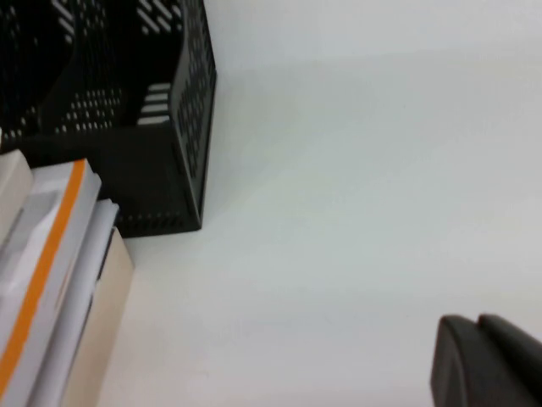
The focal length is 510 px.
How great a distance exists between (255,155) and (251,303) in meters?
0.17

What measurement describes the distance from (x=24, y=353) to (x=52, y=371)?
0.03m

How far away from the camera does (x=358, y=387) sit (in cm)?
27.5

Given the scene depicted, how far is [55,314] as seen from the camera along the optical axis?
25.8 centimetres

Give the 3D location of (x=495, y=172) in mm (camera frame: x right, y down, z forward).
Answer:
(176, -33, 402)

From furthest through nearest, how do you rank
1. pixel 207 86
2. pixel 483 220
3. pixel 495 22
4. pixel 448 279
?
pixel 495 22 > pixel 207 86 > pixel 483 220 > pixel 448 279

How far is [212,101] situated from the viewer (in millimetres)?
531

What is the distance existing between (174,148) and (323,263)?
12.5 cm

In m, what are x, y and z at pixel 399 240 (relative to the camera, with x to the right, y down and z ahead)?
(0.090, 0.018, 0.356)

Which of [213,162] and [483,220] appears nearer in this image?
[483,220]

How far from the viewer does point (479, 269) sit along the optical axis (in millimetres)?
329

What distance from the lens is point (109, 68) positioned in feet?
1.56

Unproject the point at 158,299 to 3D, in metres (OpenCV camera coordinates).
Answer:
(-0.072, 0.055, 0.334)

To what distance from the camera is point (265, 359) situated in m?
0.29

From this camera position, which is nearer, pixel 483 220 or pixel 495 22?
pixel 483 220

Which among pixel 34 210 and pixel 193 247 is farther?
pixel 193 247

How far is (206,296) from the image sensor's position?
33.3 centimetres

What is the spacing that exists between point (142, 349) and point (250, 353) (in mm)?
65

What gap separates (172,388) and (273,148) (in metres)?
0.24

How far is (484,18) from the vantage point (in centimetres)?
55.5

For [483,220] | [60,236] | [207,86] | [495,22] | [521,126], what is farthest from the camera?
[495,22]

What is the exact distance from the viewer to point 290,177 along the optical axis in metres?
0.42

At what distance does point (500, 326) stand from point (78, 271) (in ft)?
0.79
